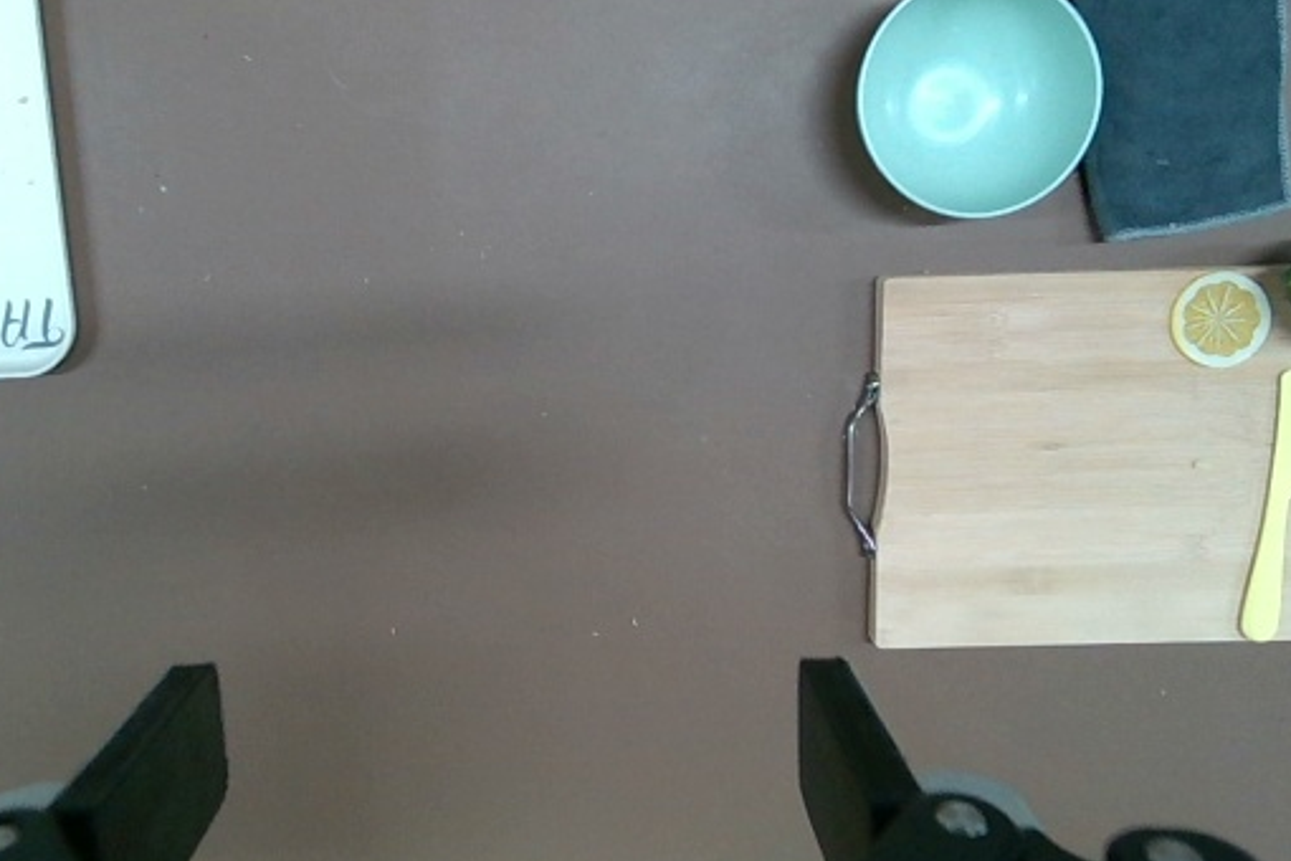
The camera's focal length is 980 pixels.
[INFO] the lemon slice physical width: 5.9 centimetres.
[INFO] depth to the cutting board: 60.2 centimetres.
